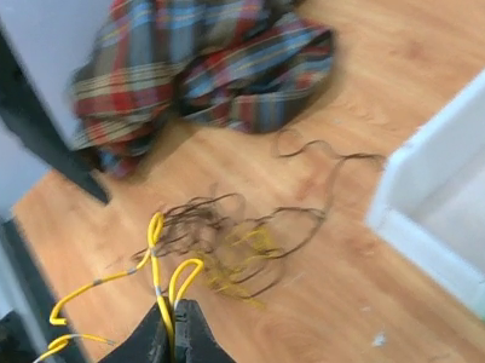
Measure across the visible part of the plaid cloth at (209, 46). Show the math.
Real size ~ 26.7 cm
Endpoints: (70, 88), (301, 19)
Size in the image = sqrt((301 - 70)**2 + (88 - 19)**2) = 241 px
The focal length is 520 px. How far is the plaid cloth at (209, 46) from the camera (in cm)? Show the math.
Distance from the camera = focal length * real size / size in the image = 520 * 26.7 / 241 = 57.6 cm
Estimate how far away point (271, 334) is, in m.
0.464
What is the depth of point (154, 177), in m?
0.621
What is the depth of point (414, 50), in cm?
52.6
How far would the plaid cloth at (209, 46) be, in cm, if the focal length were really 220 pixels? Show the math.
Distance from the camera = focal length * real size / size in the image = 220 * 26.7 / 241 = 24.4 cm
